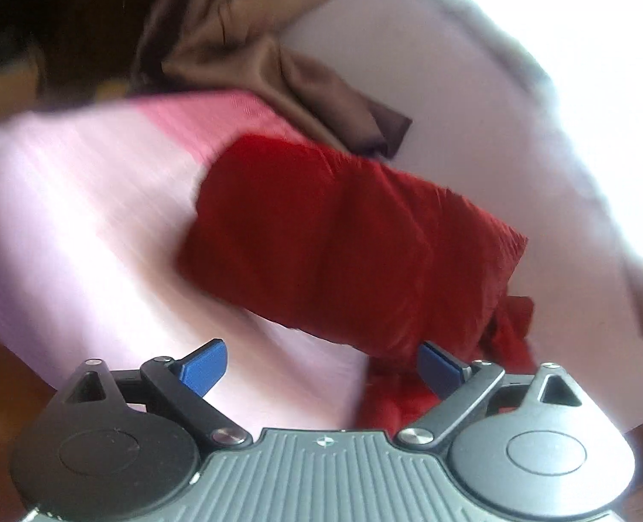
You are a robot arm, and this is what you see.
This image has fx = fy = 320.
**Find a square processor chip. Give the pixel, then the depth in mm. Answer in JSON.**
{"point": null, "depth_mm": null}

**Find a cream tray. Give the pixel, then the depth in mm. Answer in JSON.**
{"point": null, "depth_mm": null}

